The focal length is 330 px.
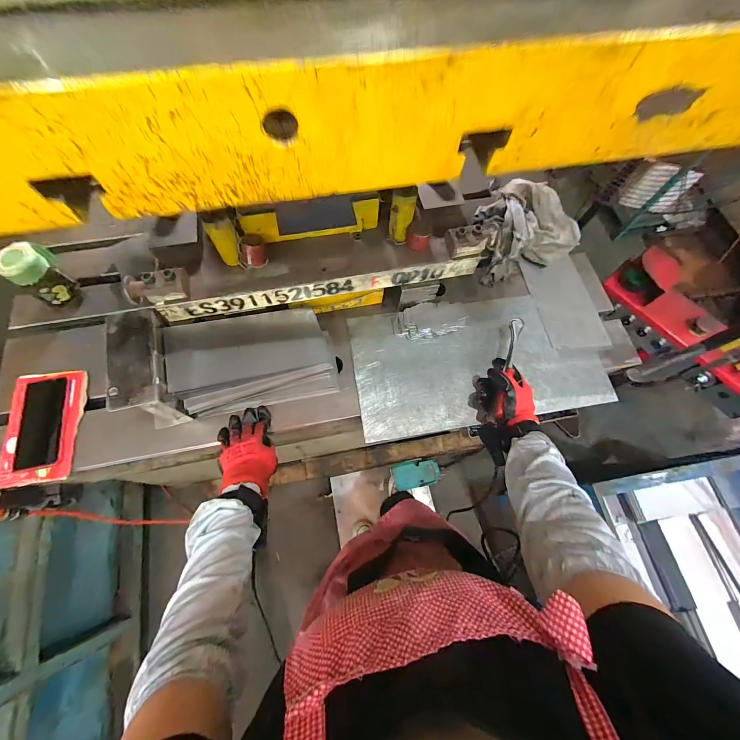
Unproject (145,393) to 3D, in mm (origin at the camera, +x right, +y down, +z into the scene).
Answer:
(-337, 35, 494)

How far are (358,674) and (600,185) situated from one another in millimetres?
1871

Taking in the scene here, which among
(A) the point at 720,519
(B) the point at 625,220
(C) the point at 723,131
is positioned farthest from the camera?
(B) the point at 625,220

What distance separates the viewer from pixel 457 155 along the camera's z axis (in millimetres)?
260

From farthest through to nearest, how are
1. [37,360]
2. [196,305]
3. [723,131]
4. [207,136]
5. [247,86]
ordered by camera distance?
[37,360]
[196,305]
[723,131]
[207,136]
[247,86]

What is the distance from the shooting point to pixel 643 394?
5.651 ft

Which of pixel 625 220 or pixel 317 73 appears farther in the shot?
pixel 625 220

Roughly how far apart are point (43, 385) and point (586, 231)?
9.504 ft

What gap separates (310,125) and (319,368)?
0.427 metres

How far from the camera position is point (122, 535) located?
4.152ft

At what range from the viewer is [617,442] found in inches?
65.59

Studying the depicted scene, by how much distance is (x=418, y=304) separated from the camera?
68.5 centimetres

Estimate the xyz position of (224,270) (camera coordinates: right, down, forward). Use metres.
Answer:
(-0.255, -0.175, 0.579)

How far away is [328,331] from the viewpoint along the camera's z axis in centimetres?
68.1

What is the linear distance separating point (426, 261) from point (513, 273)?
253mm

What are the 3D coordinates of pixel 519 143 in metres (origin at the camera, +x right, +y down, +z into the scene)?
(0.119, -0.182, 0.264)

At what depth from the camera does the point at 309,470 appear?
1.313m

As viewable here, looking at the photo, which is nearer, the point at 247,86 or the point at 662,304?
the point at 247,86

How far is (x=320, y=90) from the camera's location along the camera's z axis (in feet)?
0.658

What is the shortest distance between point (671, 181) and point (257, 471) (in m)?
2.582

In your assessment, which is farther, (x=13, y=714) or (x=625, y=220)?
(x=625, y=220)

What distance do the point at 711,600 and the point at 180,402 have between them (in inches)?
66.89

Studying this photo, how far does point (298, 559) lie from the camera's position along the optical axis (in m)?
1.330
